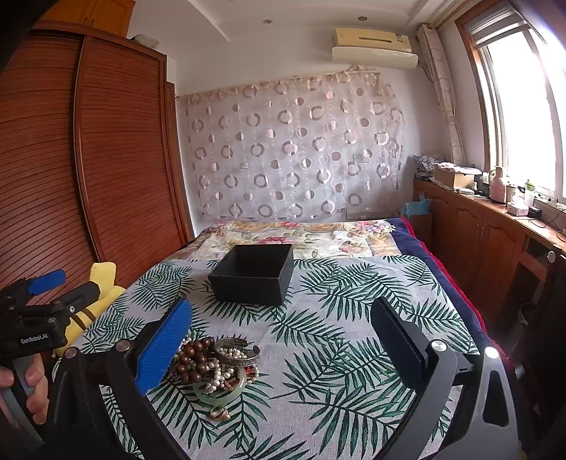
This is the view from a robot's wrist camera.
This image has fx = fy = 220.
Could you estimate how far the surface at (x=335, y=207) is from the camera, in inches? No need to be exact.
The depth is 86 inches.
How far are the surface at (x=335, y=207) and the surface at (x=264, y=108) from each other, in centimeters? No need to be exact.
They're about 126 centimeters apart.
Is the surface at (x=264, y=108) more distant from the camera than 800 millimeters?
Yep
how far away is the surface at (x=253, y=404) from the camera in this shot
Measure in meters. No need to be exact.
Its depth is about 0.19 meters.
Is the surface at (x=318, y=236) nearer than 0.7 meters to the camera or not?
Nope
